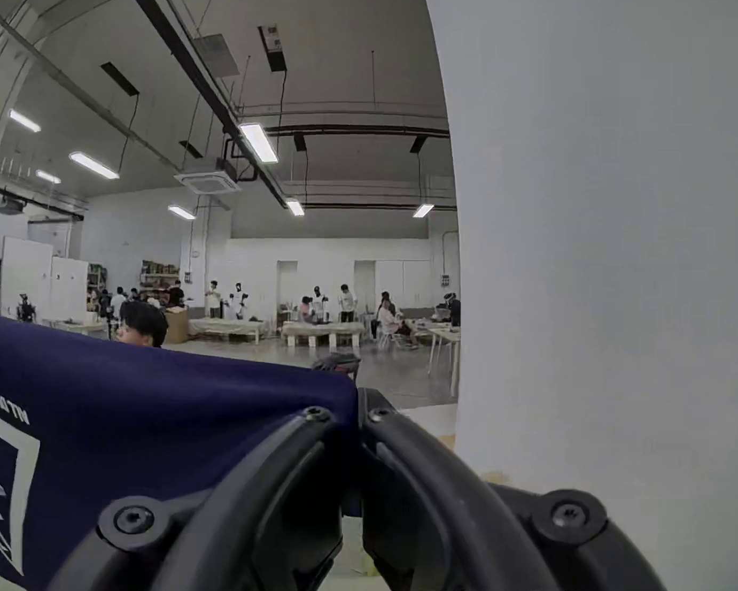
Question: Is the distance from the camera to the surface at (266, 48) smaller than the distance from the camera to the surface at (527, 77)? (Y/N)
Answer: N

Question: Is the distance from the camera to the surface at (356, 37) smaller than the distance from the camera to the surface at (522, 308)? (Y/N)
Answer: N

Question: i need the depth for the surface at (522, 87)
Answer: 59.3 cm

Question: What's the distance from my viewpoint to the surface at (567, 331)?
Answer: 54.7 cm

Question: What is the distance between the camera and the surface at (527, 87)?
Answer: 57.0 cm

